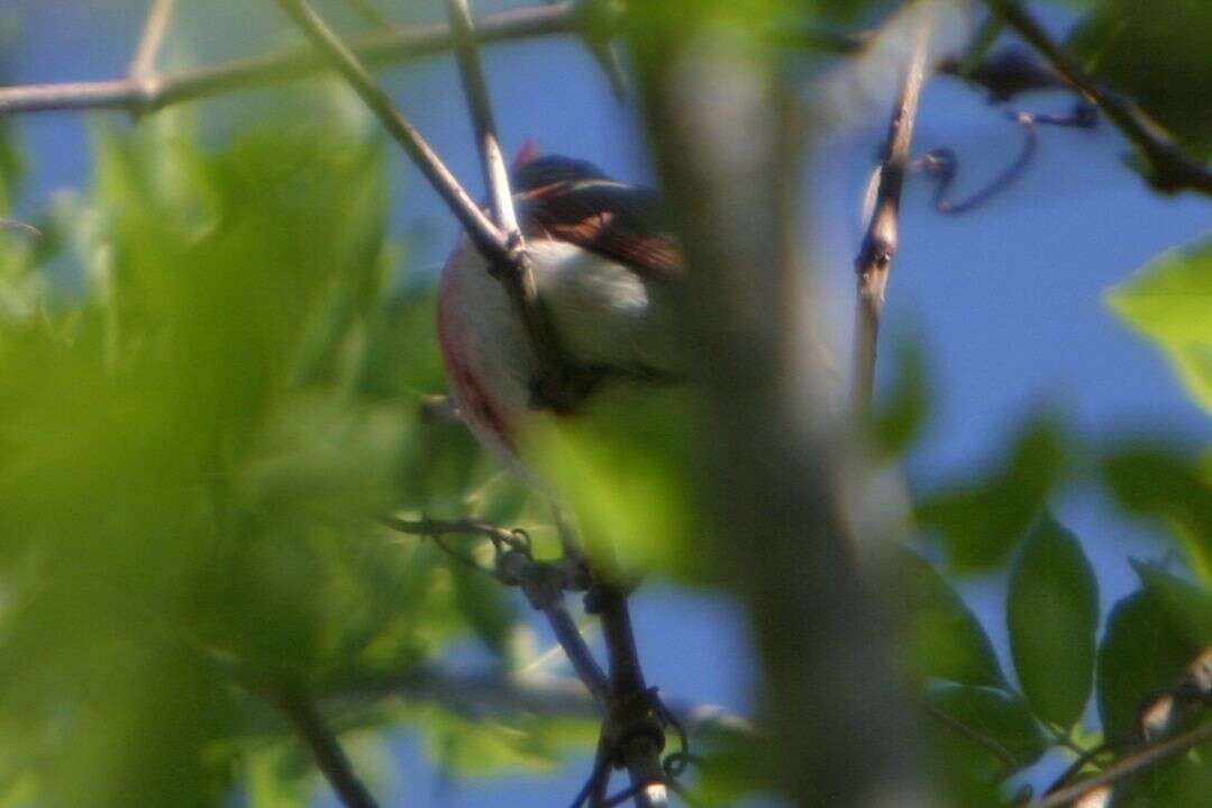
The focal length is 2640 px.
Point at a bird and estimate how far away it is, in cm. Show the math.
Position in the image: (576, 290)
Opposite edges: (466, 424), (648, 191)
Apparent size = √((648 − 466)² + (424 − 191)²) = 296 px
Real size ≈ 7.7 cm
Distance = focal length × real size / apparent size = 2640 × 7.7 / 296 = 68.7 cm
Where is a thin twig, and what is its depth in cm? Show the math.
Position in the image: (885, 227)
Opposite edges: (856, 412), (921, 24)
Apparent size = √((921 − 856)² + (412 − 24)²) = 393 px
Real size ≈ 8.3 cm
Distance = focal length × real size / apparent size = 2640 × 8.3 / 393 = 55.8 cm
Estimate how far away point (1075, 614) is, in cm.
48.1
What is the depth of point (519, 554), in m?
0.62
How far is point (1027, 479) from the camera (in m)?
0.40
